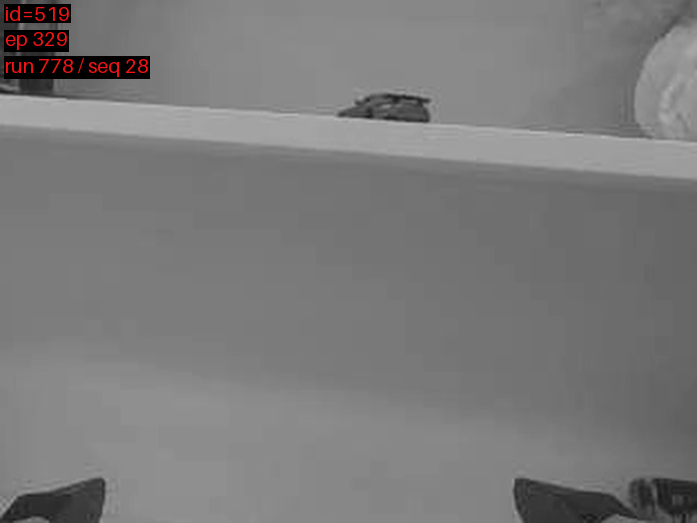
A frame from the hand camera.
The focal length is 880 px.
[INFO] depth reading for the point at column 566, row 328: 69.2 centimeters
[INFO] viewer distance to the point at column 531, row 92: 68.4 centimeters
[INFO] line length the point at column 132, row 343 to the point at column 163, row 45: 25.6 centimeters
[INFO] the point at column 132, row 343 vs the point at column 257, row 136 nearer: The point at column 257, row 136
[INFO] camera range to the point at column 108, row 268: 74.9 centimeters
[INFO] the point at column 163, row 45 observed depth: 72.9 centimeters
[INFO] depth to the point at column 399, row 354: 71.3 centimeters
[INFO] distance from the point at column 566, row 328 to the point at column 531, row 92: 18.3 centimeters
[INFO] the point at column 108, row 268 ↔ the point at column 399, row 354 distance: 26.2 centimeters
